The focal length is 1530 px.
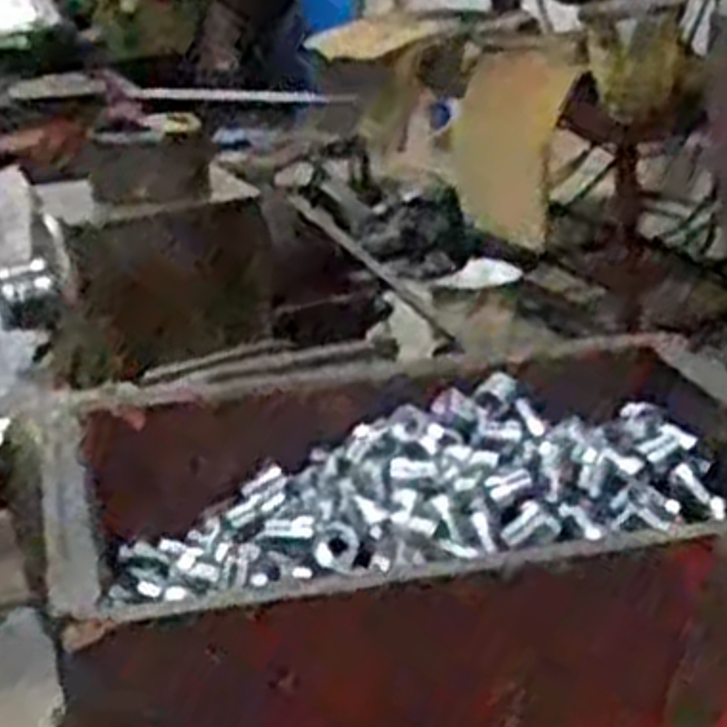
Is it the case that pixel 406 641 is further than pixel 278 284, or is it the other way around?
pixel 278 284

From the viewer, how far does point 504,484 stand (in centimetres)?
72.4

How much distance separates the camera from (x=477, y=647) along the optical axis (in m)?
0.62

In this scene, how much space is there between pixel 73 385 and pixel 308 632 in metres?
0.87

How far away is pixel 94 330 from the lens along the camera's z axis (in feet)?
4.63

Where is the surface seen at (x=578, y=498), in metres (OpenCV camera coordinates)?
(0.103, 0.064, 0.729)

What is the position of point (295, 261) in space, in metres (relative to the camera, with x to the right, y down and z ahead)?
(-0.061, -0.092, 1.373)

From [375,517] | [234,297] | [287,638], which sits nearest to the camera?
[287,638]

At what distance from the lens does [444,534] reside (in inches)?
27.39

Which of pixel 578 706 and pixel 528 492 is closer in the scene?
pixel 578 706

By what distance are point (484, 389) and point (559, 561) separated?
0.22 meters

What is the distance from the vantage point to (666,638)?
630 mm

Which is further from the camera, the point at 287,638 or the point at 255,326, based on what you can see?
the point at 255,326

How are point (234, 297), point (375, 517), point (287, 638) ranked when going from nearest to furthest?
point (287, 638), point (375, 517), point (234, 297)

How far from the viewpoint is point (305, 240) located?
1.38 m

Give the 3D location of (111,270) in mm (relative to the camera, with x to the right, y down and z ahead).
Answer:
(-226, -84, 1373)

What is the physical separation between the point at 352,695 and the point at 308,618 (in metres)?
0.04

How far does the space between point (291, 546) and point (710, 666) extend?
7.61 inches

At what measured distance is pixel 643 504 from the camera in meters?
0.74

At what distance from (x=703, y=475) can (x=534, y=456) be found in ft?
0.29

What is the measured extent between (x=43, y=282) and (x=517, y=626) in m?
0.82

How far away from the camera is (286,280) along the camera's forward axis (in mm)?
1379

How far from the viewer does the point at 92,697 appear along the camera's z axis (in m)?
0.59
